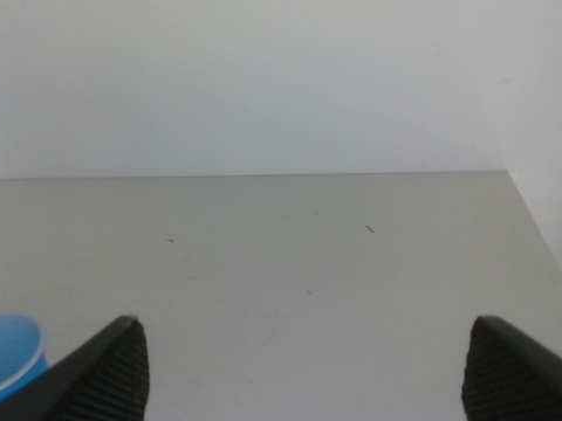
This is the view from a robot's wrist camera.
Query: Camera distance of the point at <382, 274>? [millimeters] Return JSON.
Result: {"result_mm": 500}
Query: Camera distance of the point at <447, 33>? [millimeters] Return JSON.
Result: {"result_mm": 559}
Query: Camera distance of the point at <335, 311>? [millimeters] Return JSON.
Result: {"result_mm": 461}
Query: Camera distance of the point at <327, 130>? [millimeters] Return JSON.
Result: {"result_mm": 627}
